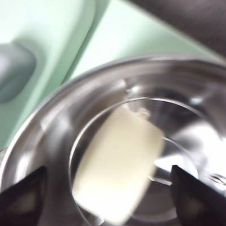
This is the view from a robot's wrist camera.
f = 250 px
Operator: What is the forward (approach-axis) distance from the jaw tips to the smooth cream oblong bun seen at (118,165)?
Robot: 0.008 m
